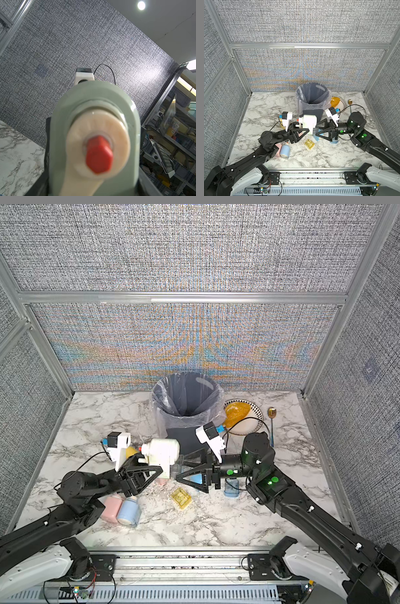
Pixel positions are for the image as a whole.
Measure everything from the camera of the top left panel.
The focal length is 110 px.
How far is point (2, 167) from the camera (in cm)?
40.0
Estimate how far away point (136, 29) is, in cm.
69.4
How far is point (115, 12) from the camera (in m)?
0.68
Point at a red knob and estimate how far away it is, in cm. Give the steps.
Position in the image: (98, 154)
Endpoints: (86, 153), (113, 155)
Size in pixels = sqrt((113 - 86)**2 + (155 - 153)**2) = 27 px
Actual size ~ 1.3 cm
Distance from the camera = focal length * actual size / size in pixels = 110 * 1.3 / 27 = 5.3 cm
